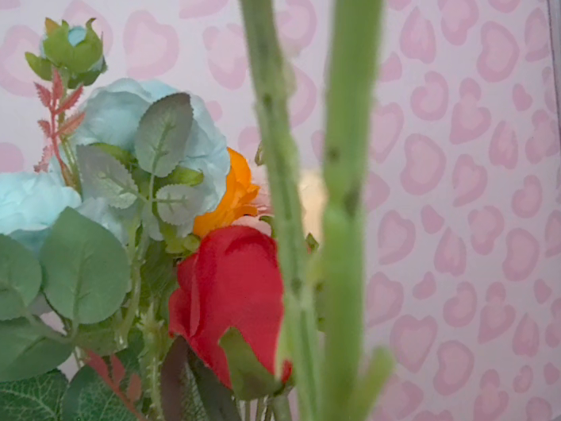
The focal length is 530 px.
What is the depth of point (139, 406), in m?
0.207
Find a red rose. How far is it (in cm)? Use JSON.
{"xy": [225, 296], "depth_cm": 19.0}
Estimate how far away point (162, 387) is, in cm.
21.4
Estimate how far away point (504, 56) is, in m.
0.715
